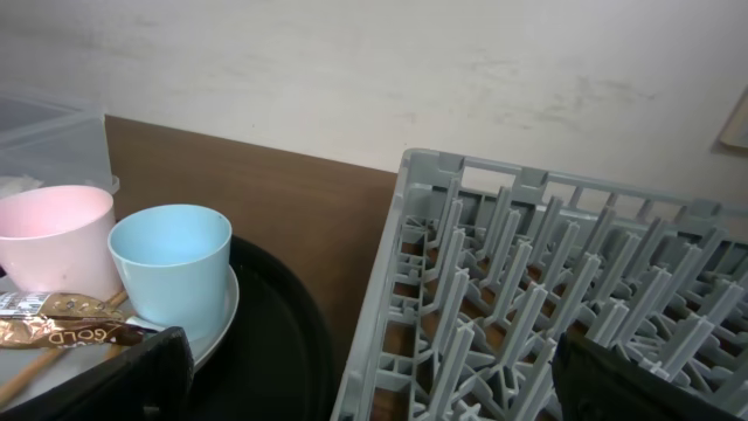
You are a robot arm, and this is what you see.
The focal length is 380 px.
Query: The light-blue cup at pixel (170, 241) is on the left or the right of the end effector?
Result: Left
Query: Find how much the grey plate at pixel (82, 357) is above or below the end effector axis, per the wrist camera. A rough figure will do.
Result: 13 centimetres down
Query: Which way is the grey plate at pixel (82, 357) from the fingertips, left or right, and how far? A rough figure will do.
Result: 20 centimetres to the left
Query: Need depth of the grey plate at pixel (82, 357) from the camera. A rough figure will do.
Result: 26 centimetres
Query: Is the pink cup at pixel (55, 218) located on the left relative to the gripper in this image? (yes/no)
Result: Yes
